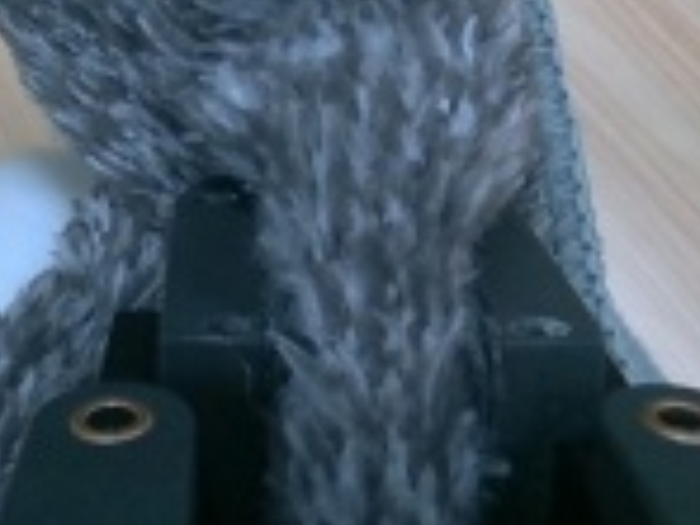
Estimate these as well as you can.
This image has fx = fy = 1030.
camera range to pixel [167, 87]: 9.3 centimeters
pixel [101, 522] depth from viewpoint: 6.1 centimeters
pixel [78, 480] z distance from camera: 6.4 centimeters
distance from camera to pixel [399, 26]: 8.5 centimeters
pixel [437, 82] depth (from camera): 8.4 centimeters
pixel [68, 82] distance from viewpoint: 10.2 centimeters
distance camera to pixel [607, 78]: 23.5 centimeters
